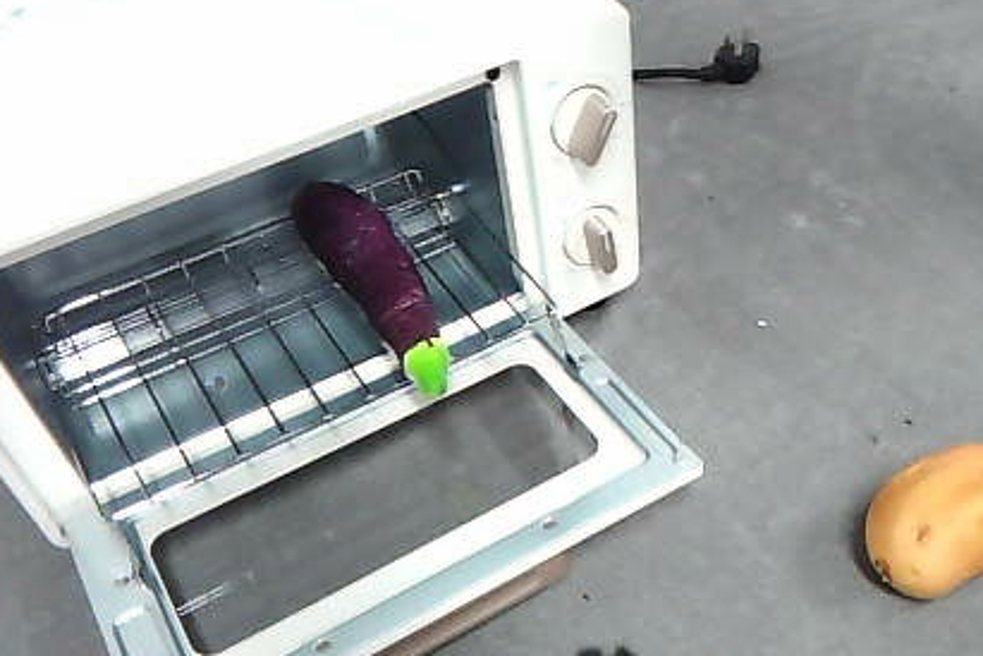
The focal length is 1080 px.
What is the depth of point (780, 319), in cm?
68.2
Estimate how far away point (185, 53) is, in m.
0.53
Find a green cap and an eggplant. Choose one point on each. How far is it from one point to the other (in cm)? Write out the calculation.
Green cap: pixel (429, 357), depth ≈ 53.3 cm
Eggplant: pixel (343, 226), depth ≈ 57.3 cm
Gap in the image plane ≈ 9.0 cm
Depth gap = 57.3 − 53.3 = 4.0 cm
Distance = √(gap in the image plane² + depth gap²) = √(9.0² + 4.0²) = 9.8 cm
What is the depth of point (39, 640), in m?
0.56
